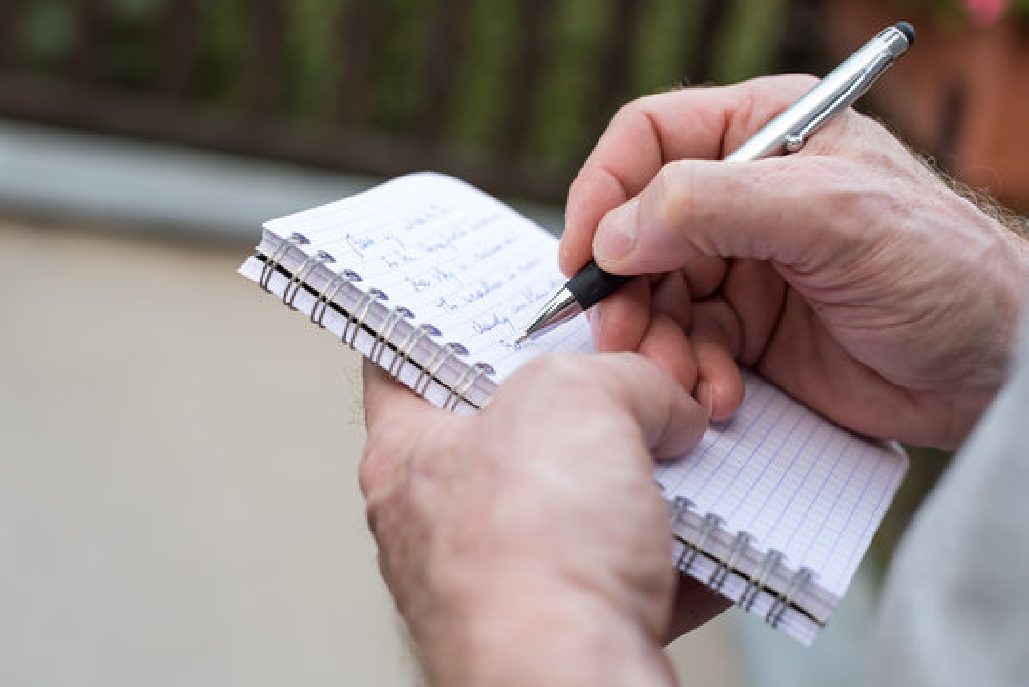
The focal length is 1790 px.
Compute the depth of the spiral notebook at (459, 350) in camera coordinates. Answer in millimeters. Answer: Roughly 384 mm.
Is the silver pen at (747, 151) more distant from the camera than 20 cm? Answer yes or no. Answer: yes
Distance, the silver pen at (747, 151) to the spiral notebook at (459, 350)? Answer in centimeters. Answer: I'd say 8.7 cm.
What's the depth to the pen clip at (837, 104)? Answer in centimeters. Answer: 42.1 cm, roughly.
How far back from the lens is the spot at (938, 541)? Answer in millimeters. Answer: I'd estimate 294 mm.
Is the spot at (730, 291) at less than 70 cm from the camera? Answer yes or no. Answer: yes
